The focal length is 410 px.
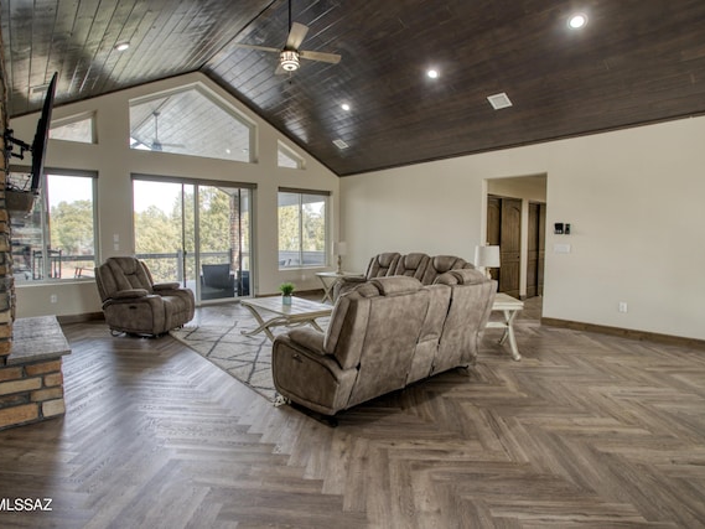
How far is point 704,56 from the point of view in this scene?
402 cm

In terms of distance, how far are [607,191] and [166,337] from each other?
6095 mm

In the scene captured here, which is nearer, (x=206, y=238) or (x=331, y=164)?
(x=206, y=238)

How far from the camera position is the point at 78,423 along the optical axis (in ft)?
9.07

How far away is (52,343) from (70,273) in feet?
12.1

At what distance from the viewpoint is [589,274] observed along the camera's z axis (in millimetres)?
5715

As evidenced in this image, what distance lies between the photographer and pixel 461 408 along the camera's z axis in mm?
3124

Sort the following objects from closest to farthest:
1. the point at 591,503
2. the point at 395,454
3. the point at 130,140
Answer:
the point at 591,503 < the point at 395,454 < the point at 130,140

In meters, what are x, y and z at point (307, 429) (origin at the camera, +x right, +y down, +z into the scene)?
(-0.31, 1.12, 2.76)

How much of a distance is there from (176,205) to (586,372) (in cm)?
654

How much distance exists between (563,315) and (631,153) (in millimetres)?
2332

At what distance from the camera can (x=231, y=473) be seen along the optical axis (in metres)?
2.21

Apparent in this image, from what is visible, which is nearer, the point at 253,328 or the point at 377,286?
the point at 377,286

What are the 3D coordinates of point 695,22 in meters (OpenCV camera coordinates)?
(3.08, -2.17, 3.73)

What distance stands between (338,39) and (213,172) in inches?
136

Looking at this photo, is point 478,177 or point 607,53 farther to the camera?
point 478,177

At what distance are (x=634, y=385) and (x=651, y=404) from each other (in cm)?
42

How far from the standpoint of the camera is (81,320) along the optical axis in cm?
607

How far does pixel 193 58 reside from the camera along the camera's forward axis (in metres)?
6.25

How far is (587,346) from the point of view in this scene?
16.2 ft

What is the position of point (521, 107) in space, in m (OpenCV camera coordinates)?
(2.22, -2.08, 5.42)

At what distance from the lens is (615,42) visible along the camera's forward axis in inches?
162

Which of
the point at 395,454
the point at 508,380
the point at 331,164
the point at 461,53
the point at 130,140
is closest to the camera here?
the point at 395,454
